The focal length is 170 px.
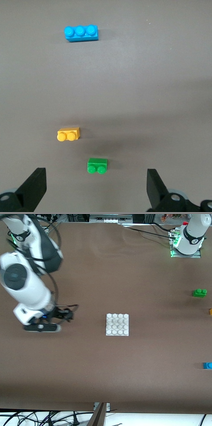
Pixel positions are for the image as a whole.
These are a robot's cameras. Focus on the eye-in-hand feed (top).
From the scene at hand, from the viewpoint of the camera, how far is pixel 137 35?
52.7cm

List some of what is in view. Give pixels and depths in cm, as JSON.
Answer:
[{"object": "yellow block", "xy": [68, 134], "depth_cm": 52.9}]

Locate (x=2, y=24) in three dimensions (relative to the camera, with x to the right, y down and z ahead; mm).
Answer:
(-323, -255, 538)

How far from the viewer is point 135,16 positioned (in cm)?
51.9

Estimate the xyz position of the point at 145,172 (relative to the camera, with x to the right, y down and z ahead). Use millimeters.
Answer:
(137, 234, 593)

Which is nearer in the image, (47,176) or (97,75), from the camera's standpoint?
(97,75)

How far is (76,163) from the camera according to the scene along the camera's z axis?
0.60m

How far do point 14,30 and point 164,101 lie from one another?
1.733 feet

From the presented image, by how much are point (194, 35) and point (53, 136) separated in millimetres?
556

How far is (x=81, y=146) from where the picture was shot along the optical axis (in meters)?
0.59

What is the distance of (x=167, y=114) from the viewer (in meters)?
0.56

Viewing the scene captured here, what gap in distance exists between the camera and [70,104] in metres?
0.57

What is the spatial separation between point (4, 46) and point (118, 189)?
61.7cm

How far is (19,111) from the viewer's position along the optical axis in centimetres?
57.9

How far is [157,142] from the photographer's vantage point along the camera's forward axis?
0.57m

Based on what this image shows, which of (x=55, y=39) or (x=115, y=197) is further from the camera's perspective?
(x=115, y=197)

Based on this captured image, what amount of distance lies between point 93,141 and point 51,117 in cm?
16.2
